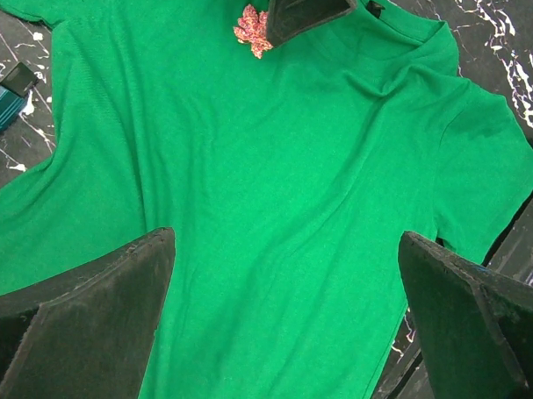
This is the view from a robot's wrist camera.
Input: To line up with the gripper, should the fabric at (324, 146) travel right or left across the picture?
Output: left
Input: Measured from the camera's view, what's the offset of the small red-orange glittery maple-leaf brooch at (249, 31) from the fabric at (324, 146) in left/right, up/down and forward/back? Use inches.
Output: left by 2.7, up by 4.0 and back by 1.1
